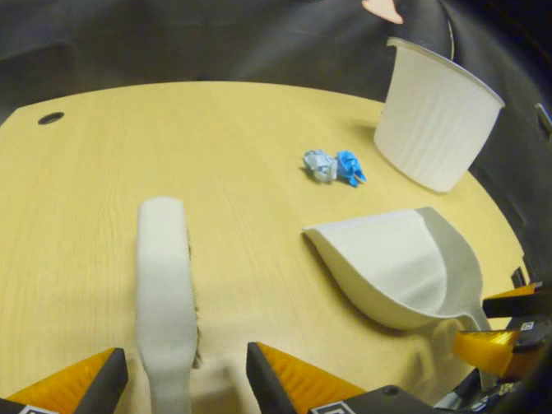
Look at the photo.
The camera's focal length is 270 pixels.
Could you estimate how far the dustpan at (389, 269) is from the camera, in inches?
about 10.2 in
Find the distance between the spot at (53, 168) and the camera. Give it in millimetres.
about 253 mm
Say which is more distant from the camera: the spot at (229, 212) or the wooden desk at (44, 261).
the spot at (229, 212)
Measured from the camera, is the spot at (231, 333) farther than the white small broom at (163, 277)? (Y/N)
Y
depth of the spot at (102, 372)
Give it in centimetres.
about 8.0 cm
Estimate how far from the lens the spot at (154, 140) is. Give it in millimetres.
about 344 mm
